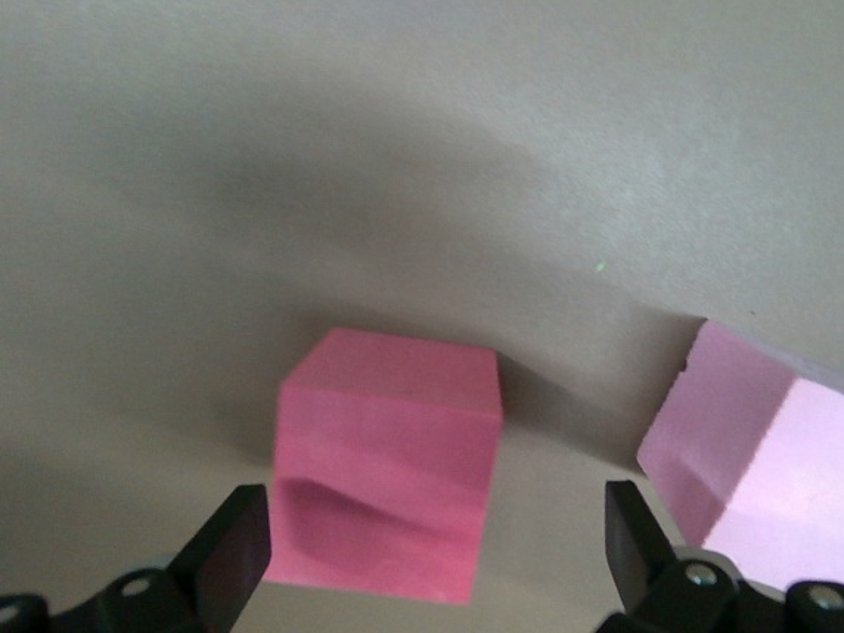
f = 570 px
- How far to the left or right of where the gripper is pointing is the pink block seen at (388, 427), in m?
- left 0.012 m
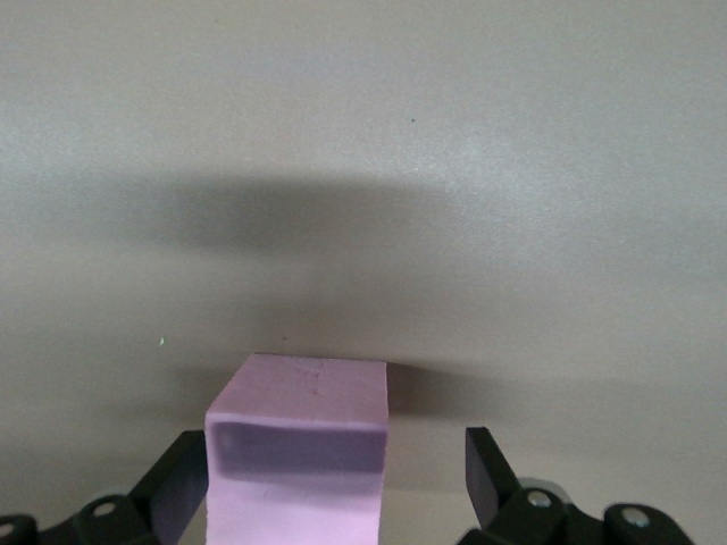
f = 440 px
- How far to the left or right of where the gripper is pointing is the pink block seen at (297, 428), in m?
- left 0.013 m
